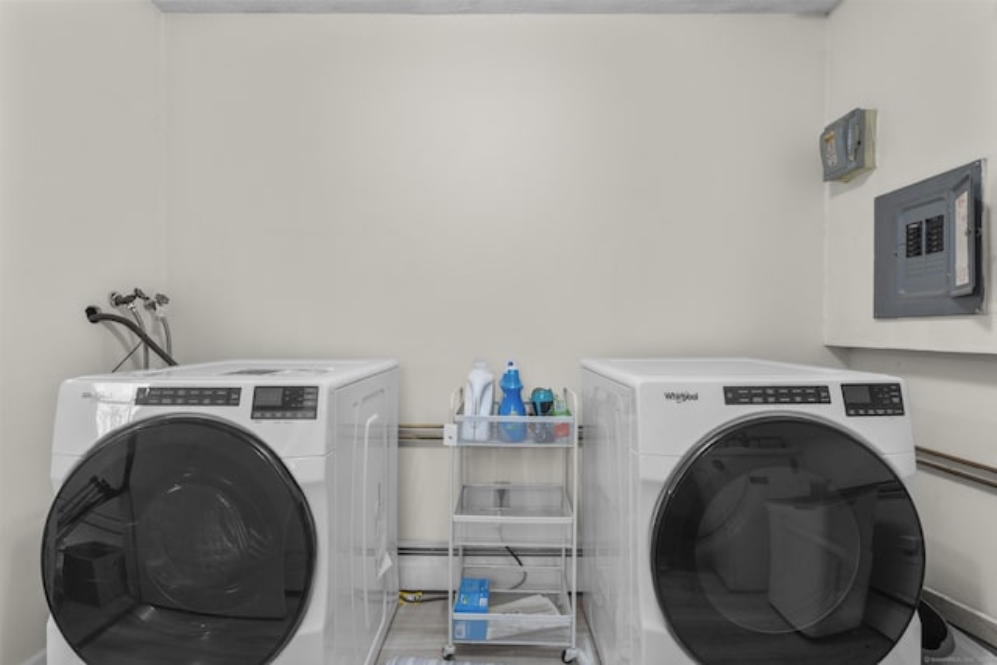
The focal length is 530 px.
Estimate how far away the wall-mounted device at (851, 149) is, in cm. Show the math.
Edges: (849, 111), (849, 181)
Real span ≈ 23.7 cm
Span in pixels = 181 - 111 = 70 px
Distance from the camera = focal length · real span / span in pixels = 530 · 23.7 / 70 = 179.4 cm
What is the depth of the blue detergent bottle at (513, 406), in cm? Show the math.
Edges: (510, 361), (512, 442)
Real span ≈ 27.6 cm
Span in pixels = √((512 - 510)² + (442 - 361)²) = 81 px
Distance from the camera = focal length · real span / span in pixels = 530 · 27.6 / 81 = 180.6 cm
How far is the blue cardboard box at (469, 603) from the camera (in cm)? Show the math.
Edges: (473, 577), (469, 640)
Real span ≈ 19.9 cm
Span in pixels = √((473 - 469)² + (640 - 577)²) = 63 px
Distance from the camera = focal length · real span / span in pixels = 530 · 19.9 / 63 = 167.4 cm
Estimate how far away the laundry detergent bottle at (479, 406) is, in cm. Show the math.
Edges: (480, 362), (476, 441)
Real span ≈ 26.9 cm
Span in pixels = √((480 - 476)² + (441 - 362)²) = 79 px
Distance from the camera = focal length · real span / span in pixels = 530 · 26.9 / 79 = 180.5 cm
